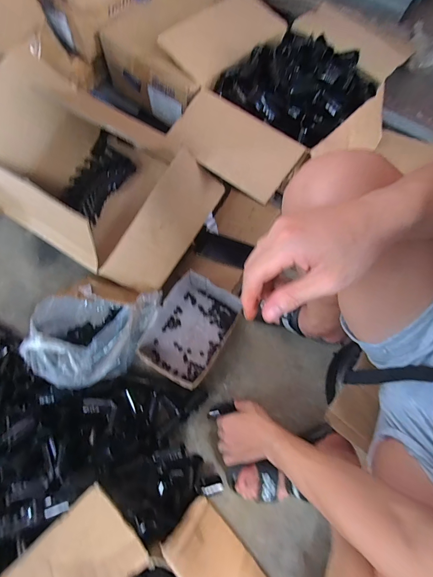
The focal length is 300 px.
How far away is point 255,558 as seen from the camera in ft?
1.90

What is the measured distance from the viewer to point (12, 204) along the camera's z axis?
2.044 feet

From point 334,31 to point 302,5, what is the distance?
53.0 centimetres

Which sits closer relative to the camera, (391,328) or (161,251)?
(391,328)

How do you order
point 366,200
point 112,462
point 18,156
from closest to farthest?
point 366,200, point 112,462, point 18,156

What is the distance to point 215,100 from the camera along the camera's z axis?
2.109 ft

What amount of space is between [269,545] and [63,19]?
3.890 ft

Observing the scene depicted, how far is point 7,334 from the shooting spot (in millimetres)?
682

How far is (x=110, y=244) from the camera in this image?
80.1cm

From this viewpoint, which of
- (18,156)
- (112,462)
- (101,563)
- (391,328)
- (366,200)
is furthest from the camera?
(18,156)

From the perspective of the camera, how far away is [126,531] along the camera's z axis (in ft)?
1.61

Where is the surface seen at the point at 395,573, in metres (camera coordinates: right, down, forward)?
(0.161, 0.255, 0.286)

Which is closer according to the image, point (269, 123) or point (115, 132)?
point (115, 132)

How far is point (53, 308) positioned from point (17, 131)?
40.2cm

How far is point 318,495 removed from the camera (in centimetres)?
37.4

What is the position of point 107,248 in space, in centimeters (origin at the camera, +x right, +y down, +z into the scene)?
(-29.1, -11.0, 80.1)

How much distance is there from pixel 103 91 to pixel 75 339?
0.69 m

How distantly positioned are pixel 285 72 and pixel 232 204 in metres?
0.30

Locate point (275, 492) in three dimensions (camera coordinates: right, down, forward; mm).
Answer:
(109, 374, 578)

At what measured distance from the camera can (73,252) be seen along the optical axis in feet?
1.97

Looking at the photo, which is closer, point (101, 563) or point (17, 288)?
point (101, 563)

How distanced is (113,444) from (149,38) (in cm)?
99.4

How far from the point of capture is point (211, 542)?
544 mm
